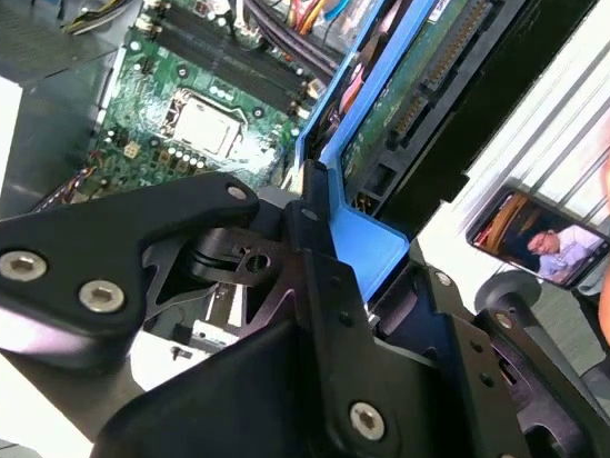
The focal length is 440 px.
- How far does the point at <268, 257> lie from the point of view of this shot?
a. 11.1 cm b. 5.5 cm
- a
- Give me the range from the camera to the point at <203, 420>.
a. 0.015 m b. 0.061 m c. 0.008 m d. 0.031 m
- b
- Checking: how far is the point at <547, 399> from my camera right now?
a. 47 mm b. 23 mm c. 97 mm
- c
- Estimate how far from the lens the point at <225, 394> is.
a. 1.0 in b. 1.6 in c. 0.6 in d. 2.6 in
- d
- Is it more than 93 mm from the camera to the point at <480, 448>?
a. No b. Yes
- a
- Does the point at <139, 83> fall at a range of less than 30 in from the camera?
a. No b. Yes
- b
